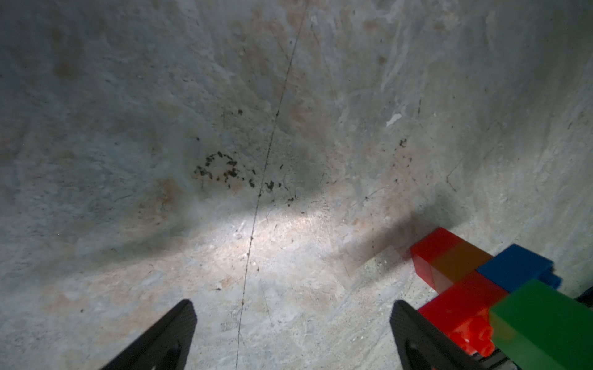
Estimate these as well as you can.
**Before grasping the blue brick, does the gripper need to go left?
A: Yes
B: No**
B

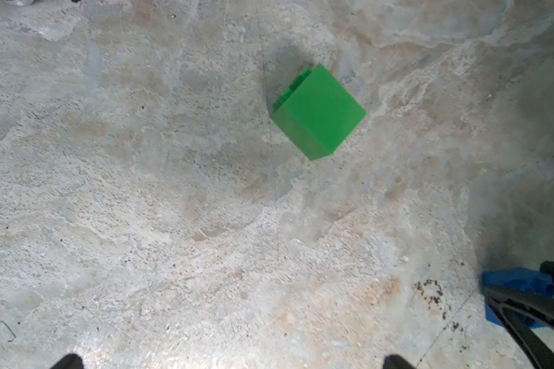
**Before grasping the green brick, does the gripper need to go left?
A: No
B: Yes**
A

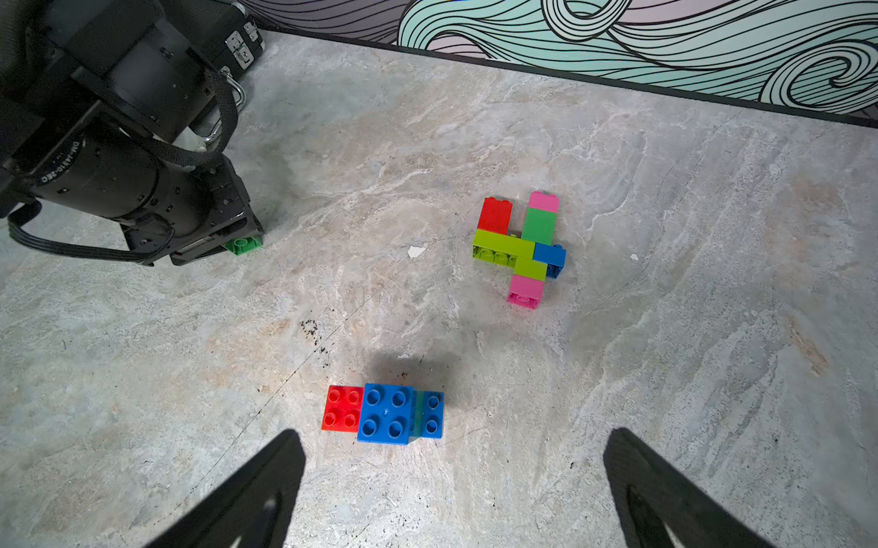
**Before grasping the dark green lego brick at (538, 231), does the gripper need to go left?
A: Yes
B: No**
B

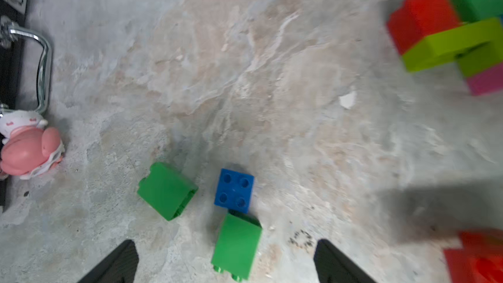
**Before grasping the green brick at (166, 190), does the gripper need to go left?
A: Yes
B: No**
A

